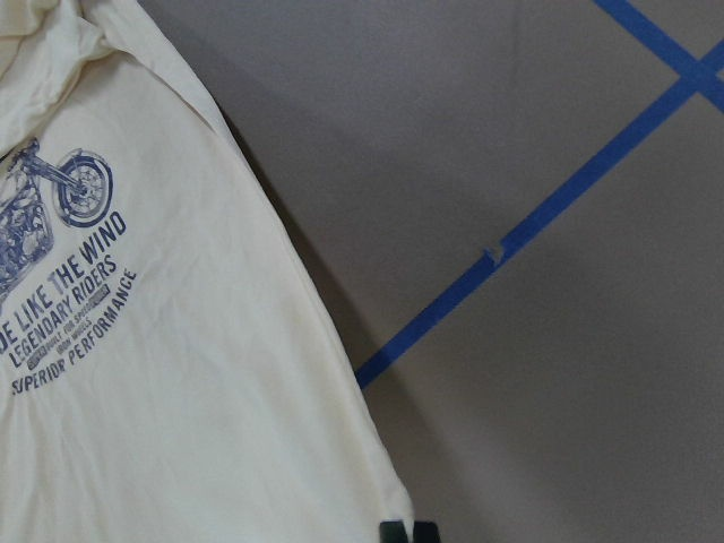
- From where this photo was taken, how far away is the spot at pixel [175, 261] (inches)? Answer in JSON.
- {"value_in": 13}
- Which object, the spot at pixel [236, 85] or the spot at pixel [545, 371], has more distance to the camera? Answer in JSON.
- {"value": "spot at pixel [236, 85]"}
- Which is the more faraway one, the spot at pixel [210, 506] or the spot at pixel [31, 321]? Answer in JSON.
- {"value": "spot at pixel [31, 321]"}
- What's the length of the vector from the spot at pixel [210, 506] to the spot at pixel [422, 63] (inches)? Answer in JSON.
- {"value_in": 11}
- The spot at pixel [381, 114] to the spot at pixel [545, 371], how far (inches)? Answer in JSON.
- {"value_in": 6}
- For the log: distance between the spot at pixel [175, 261] and the spot at pixel [236, 85] (inches)? Answer in JSON.
- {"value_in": 5}
